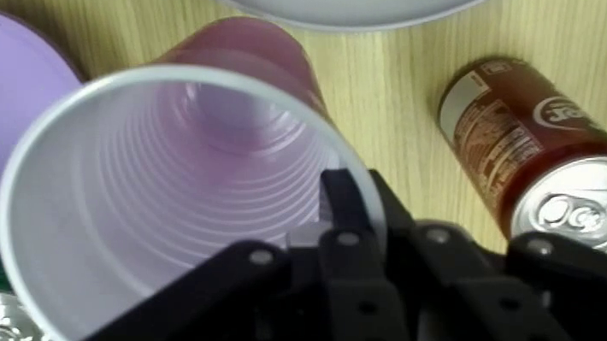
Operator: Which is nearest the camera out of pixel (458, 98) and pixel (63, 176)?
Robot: Pixel (63, 176).
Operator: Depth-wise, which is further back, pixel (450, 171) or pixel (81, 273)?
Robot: Pixel (450, 171).
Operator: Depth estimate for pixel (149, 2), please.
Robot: 297 millimetres.
